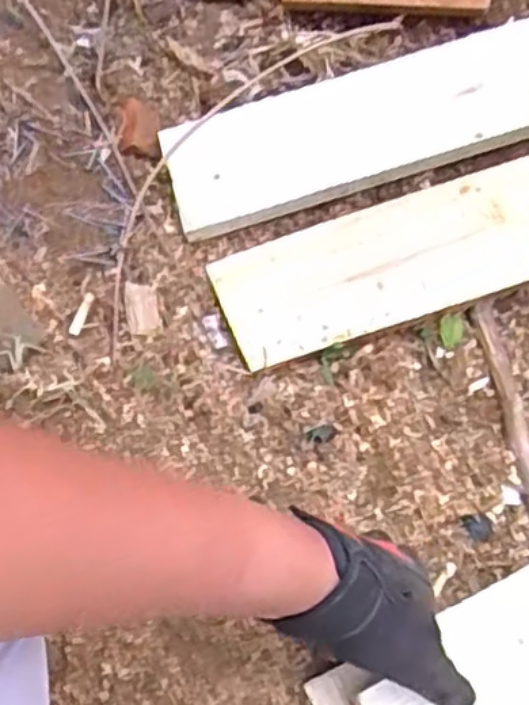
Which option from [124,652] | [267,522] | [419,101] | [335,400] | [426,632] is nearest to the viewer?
[267,522]

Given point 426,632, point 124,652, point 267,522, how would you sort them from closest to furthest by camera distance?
1. point 267,522
2. point 426,632
3. point 124,652

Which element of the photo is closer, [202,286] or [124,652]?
[124,652]

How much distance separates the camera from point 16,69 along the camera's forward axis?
670 mm

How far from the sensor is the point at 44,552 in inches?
12.32

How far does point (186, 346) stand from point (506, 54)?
1.104ft

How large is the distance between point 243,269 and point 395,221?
117mm

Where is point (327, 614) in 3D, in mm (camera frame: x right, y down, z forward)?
(31, 128, 396)

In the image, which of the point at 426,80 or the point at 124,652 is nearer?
the point at 124,652

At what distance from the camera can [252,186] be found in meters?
0.643

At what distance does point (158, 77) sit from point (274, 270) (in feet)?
0.685

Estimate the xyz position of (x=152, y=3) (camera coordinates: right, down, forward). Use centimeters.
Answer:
(-9.6, -29.3, 73.1)

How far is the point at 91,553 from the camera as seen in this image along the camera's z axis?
0.323 m

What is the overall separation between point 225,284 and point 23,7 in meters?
0.296

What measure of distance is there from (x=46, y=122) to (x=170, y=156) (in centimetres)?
10.2

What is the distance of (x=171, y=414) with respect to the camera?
0.582 m

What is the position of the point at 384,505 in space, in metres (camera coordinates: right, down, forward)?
(0.085, 0.109, 0.586)

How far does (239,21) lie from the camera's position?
28.77 inches

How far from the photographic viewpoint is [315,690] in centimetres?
52.5

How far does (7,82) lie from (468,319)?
39.9 cm

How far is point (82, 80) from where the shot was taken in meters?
0.684

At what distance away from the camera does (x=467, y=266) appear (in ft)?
2.018

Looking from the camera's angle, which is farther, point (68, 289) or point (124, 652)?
point (68, 289)
